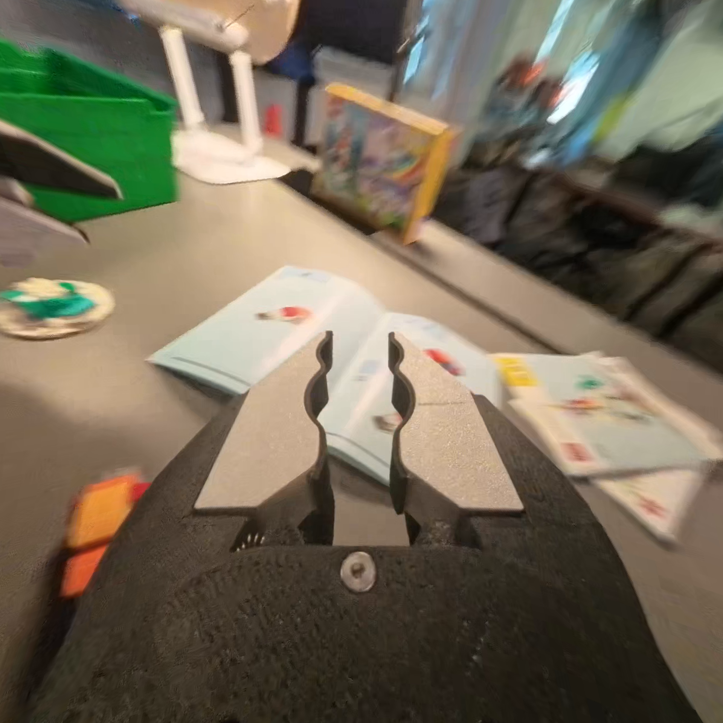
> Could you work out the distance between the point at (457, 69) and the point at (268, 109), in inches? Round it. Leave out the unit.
173
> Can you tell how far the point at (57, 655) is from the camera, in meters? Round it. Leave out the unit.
0.12
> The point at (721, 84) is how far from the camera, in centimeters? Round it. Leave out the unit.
370
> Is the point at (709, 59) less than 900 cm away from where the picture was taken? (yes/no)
Yes.
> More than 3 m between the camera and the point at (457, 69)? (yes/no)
Yes.
